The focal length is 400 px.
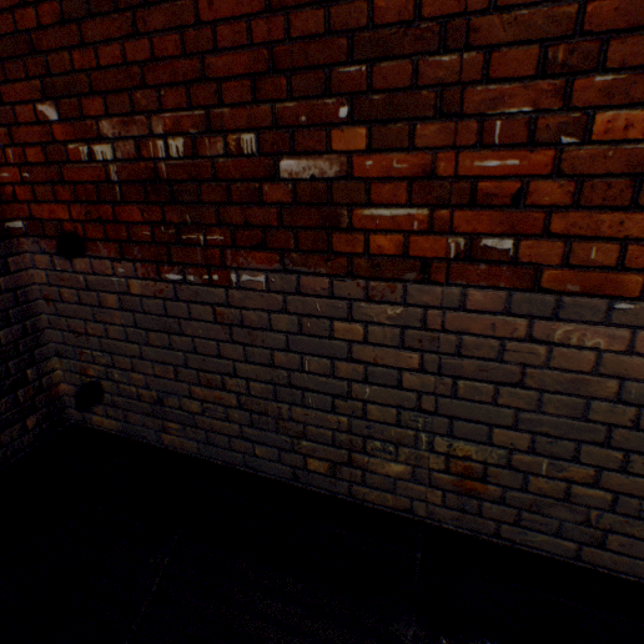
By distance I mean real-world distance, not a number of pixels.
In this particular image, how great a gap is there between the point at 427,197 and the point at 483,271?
1.13 feet

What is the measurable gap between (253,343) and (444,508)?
119 cm

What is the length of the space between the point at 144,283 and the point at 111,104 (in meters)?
0.87

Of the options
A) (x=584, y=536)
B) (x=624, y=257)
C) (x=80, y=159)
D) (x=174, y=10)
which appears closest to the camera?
(x=624, y=257)

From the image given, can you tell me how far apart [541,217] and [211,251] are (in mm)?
1369

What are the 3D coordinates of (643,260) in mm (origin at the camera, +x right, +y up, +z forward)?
(1038, 204, 1317)

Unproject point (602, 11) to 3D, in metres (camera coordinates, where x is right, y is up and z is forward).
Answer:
(0.80, 0.89, 1.12)

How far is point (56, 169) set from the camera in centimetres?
201

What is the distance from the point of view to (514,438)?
1.70m

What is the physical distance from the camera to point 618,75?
1159 millimetres

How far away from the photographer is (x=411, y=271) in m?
1.58

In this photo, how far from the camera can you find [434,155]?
1.40 m

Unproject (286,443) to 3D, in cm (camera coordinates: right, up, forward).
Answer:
(-19, -64, 216)

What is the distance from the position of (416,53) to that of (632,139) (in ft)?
2.36

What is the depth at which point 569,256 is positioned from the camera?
4.53ft

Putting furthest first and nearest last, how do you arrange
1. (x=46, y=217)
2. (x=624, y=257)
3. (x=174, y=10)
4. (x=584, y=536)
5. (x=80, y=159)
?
(x=46, y=217), (x=80, y=159), (x=584, y=536), (x=174, y=10), (x=624, y=257)

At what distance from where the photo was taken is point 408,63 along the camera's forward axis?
51.8 inches

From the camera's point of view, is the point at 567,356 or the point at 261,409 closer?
the point at 567,356

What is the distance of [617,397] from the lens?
4.95 feet

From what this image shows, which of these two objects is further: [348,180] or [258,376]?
[258,376]

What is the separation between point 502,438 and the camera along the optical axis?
172 centimetres

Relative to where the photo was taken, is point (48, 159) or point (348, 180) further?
point (48, 159)

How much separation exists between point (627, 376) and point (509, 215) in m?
0.71
